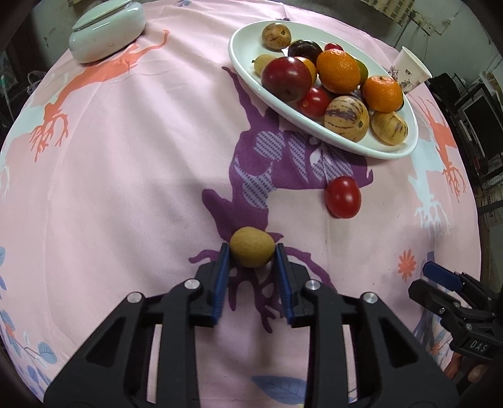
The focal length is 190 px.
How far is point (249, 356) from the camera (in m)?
0.106
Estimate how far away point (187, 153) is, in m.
0.142
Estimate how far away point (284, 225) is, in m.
0.138
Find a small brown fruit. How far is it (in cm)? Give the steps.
Location: (252, 247)
Opposite edges: (232, 236), (270, 258)
Size in pixels = sqrt((270 - 232)**2 + (258 - 236)**2) = 44 px
Real size ~ 2.7 cm
Distance from the camera = focal length * real size / size in pixels = 190 * 2.7 / 44 = 11.7 cm
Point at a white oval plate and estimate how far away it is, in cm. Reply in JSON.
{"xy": [245, 43], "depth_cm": 17.6}
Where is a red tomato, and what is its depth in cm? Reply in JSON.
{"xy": [343, 197], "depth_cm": 12.9}
